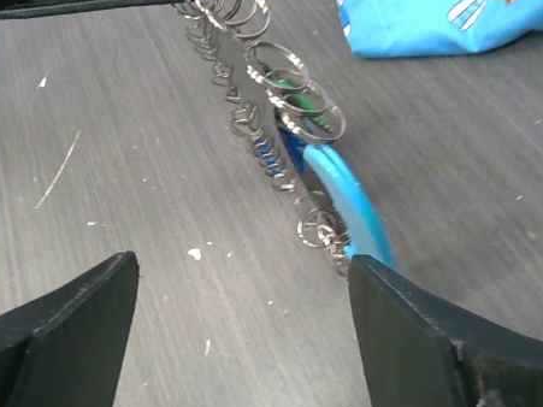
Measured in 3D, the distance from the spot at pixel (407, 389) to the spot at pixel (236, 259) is 8.7 inches.
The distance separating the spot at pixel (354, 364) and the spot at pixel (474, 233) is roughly 3.8 inches.
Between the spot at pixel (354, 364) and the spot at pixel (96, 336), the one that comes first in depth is the spot at pixel (96, 336).
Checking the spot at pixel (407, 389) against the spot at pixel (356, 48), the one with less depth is the spot at pixel (407, 389).
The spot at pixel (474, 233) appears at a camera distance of 10.3 inches.
